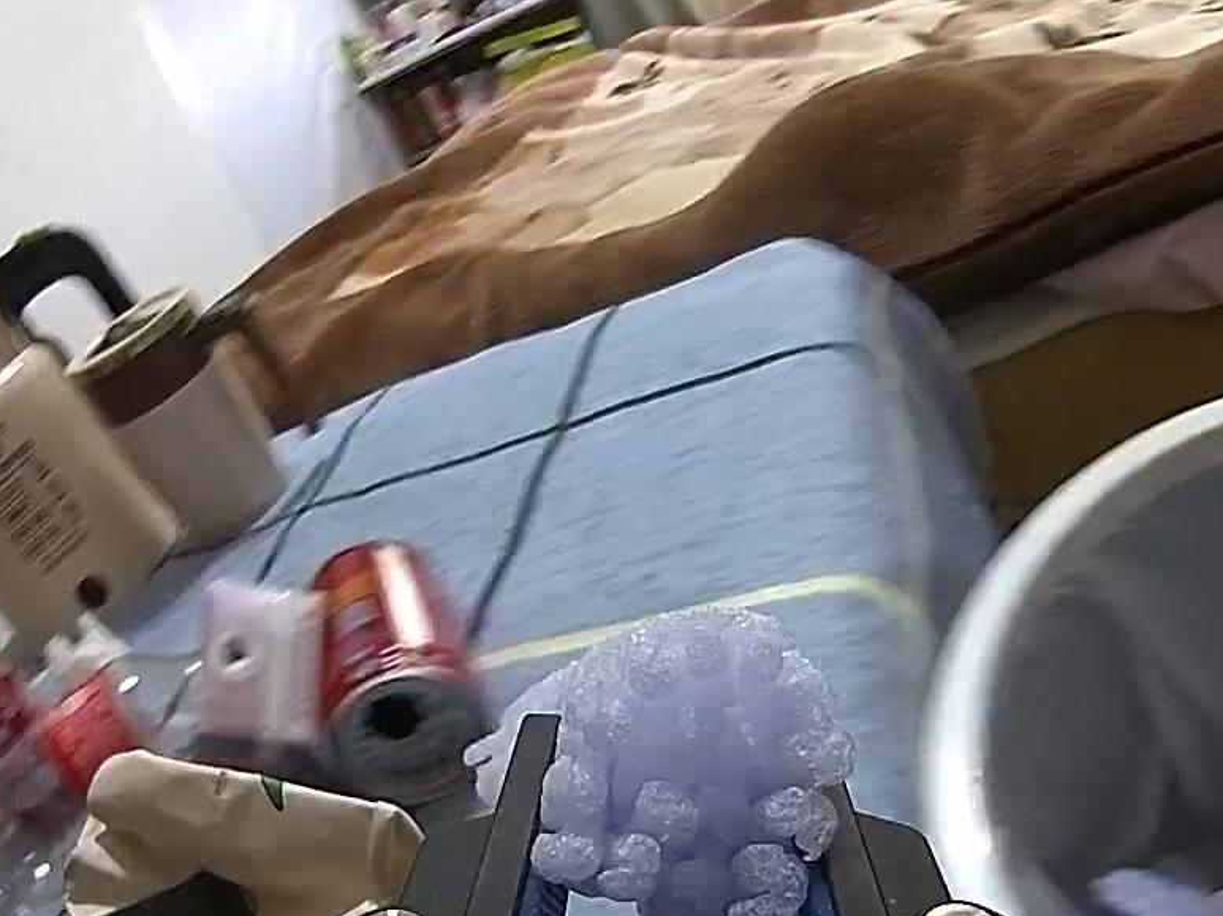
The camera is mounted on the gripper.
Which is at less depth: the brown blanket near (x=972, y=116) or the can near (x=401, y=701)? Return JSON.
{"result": "can"}
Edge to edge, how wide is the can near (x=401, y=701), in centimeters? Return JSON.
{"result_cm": 4.4}
